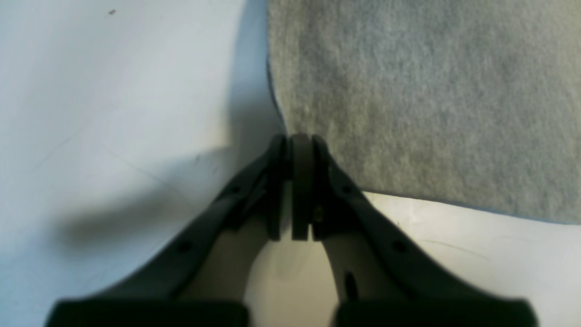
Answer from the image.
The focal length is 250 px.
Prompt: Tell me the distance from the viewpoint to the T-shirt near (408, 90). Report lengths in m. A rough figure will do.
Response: The distance between the lens and the T-shirt near (408, 90) is 0.13 metres.

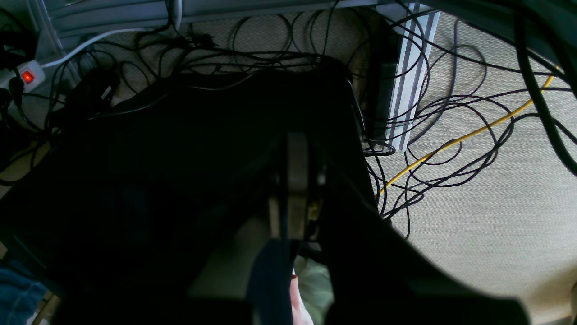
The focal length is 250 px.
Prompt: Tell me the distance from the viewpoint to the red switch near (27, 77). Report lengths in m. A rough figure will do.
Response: The distance between the lens and the red switch near (27, 77) is 0.46 metres.

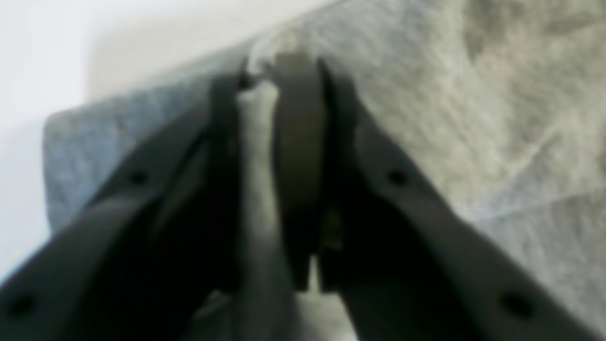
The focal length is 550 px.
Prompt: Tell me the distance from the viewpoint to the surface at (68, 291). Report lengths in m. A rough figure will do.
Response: The distance between the lens and the surface at (68, 291) is 0.06 metres.

